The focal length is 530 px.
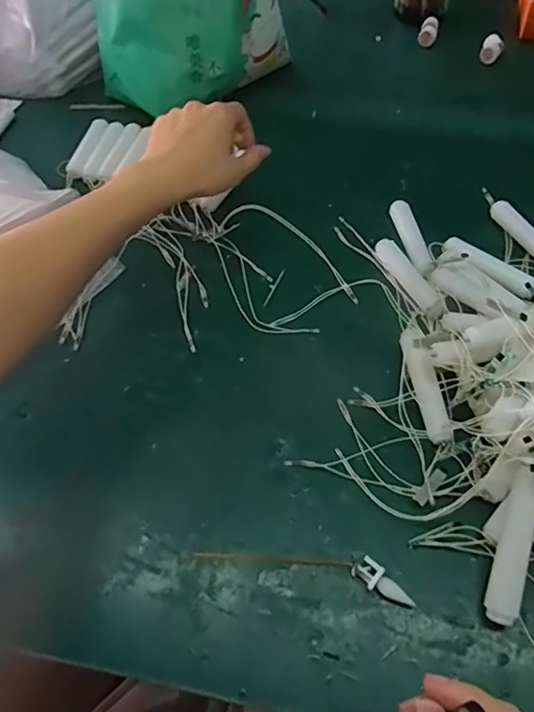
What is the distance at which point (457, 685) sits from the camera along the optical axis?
0.718 ft

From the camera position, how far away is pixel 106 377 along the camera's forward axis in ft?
1.440

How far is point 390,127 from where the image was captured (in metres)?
0.603

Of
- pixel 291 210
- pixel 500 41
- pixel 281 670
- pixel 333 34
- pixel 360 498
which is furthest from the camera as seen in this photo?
pixel 333 34

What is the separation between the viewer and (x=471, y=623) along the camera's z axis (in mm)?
308

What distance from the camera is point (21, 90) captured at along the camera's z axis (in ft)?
2.276

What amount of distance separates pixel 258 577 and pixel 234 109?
36.8 centimetres

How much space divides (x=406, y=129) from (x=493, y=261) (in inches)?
9.58

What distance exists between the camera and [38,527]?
0.367 metres

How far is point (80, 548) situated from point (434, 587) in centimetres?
22.5

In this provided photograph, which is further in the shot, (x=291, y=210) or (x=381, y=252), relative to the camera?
(x=291, y=210)

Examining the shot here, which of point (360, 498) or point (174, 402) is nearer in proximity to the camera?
point (360, 498)

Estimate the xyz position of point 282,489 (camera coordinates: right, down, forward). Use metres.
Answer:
(0.012, 0.091, 0.371)

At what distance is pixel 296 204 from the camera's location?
1.733 feet

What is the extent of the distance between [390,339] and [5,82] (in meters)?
0.594

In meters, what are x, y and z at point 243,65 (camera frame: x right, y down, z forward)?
(-0.026, -0.339, 0.608)

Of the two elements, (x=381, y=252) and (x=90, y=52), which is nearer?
(x=381, y=252)

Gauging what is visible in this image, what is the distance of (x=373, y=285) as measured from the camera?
0.461m

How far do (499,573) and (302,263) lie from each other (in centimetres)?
30.2

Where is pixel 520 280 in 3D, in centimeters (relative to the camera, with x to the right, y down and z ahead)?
(21.1, -6.2, 41.7)

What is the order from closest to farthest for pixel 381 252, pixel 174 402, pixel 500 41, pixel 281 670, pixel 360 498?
pixel 281 670, pixel 360 498, pixel 174 402, pixel 381 252, pixel 500 41

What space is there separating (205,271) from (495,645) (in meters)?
0.366

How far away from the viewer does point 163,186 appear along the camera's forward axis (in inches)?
15.72
